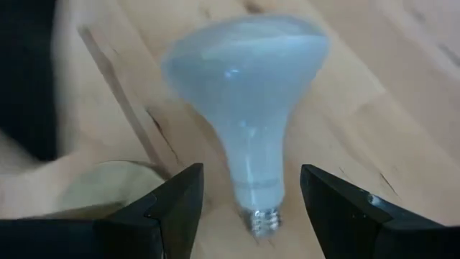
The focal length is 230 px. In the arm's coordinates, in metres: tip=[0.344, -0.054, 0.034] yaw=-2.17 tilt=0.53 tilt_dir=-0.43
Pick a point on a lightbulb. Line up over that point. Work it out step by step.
Lightbulb: pixel (248, 137)
Going straight down, the gripper lands at: (253, 168)
Gap right in the picture ≈ -0.003 m
Gap up in the picture ≈ 0.016 m
Picture right, in the arm's axes = (cos(yaw), sin(yaw)) = (cos(-2.17), sin(-2.17)) = (-0.564, -0.826)
Picture up, in the arm's axes = (-sin(yaw), cos(yaw)) = (0.826, -0.564)
Move = gap right × picture right + gap up × picture up = -0.003 × (-0.564, -0.826) + 0.016 × (0.826, -0.564) = (0.015, -0.007) m
Goal = tip + move = (0.344, -0.054) + (0.015, -0.007) = (0.359, -0.061) m
Distance to move = √(0.015² + (-0.007)²) = 0.017 m
Already lined up (within 0.02 m)? 0.017 < 0.02, so yes
